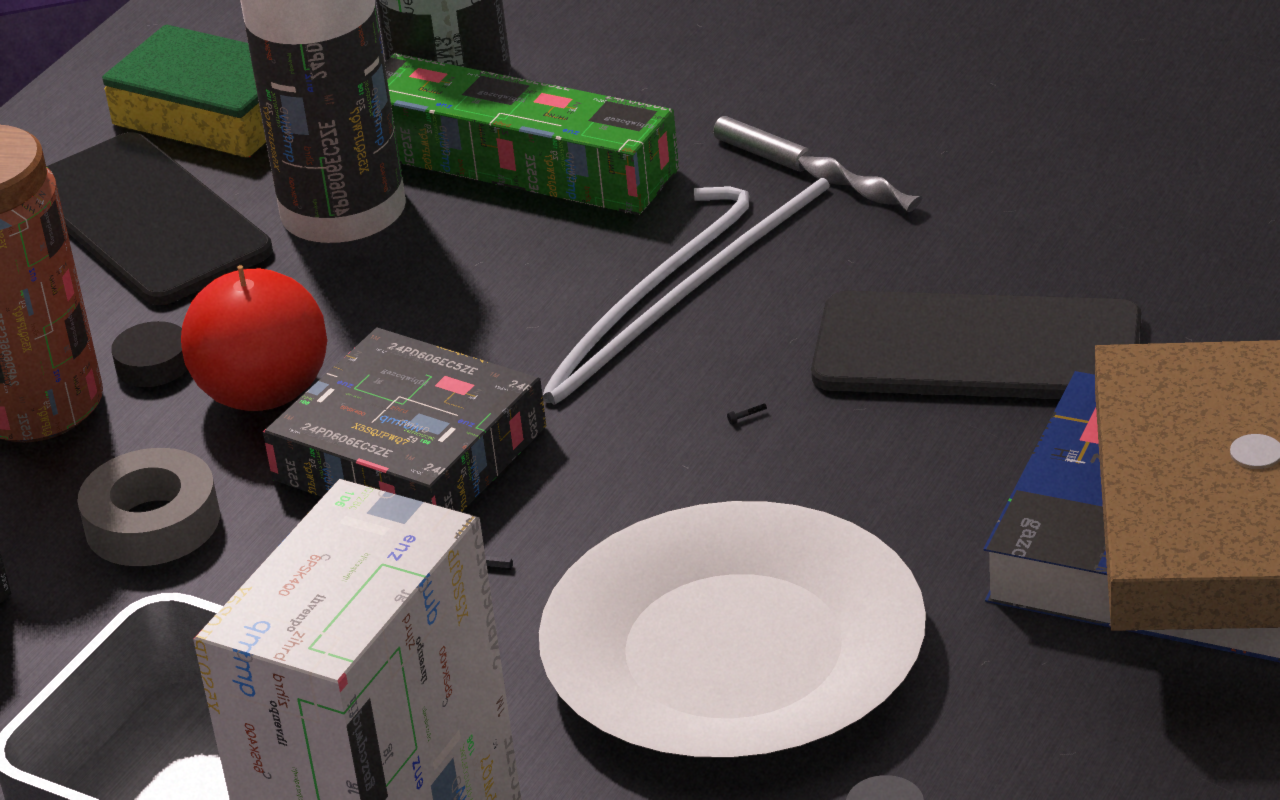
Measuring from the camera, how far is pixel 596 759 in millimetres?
1313

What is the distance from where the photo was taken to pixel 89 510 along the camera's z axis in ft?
4.73

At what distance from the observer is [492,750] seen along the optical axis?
122.2cm

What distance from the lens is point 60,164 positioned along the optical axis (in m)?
1.70

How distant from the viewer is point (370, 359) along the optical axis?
1496 mm

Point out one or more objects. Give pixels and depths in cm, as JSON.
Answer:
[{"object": "coin", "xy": [1255, 451], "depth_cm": 134.1}, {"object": "box", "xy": [531, 134], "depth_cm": 162.6}]

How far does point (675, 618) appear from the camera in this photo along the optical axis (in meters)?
1.37

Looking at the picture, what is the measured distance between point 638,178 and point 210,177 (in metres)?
0.23

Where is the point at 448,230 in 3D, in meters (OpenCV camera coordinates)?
(-0.096, -0.085, 1.629)

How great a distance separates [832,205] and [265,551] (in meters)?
0.36

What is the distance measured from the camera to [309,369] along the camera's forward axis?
4.920 ft

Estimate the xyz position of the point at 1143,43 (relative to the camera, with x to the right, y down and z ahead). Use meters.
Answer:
(0.266, -0.188, 1.714)

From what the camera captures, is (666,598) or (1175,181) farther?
(1175,181)

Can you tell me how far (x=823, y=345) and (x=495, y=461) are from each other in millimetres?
167

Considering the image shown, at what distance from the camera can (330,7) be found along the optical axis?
5.091ft

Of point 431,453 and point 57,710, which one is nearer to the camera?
point 57,710

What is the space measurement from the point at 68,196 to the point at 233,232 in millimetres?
100

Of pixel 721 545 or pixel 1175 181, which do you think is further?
pixel 1175 181
